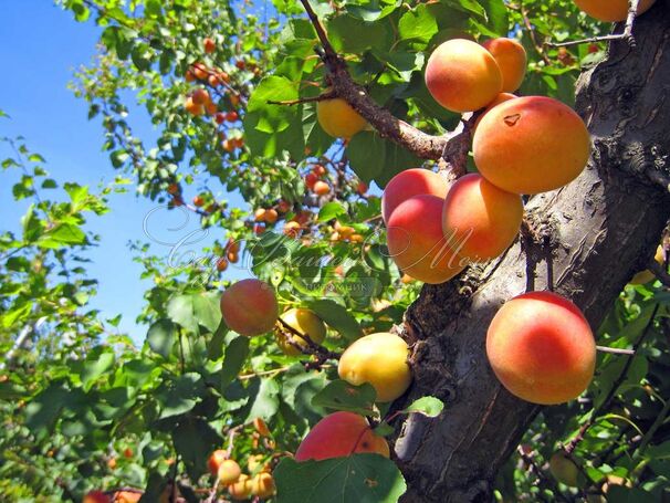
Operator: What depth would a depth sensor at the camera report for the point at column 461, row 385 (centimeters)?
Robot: 37.4 cm
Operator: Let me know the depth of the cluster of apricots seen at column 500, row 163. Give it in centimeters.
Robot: 35.8 cm
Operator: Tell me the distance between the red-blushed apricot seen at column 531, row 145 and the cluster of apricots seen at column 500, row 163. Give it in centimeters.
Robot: 1.5 cm
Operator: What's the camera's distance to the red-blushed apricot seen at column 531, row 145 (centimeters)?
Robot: 35.1 cm
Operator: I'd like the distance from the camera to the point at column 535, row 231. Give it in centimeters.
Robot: 37.2 cm
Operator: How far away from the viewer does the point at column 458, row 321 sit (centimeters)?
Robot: 38.8 cm
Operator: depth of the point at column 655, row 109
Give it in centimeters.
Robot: 36.8 cm
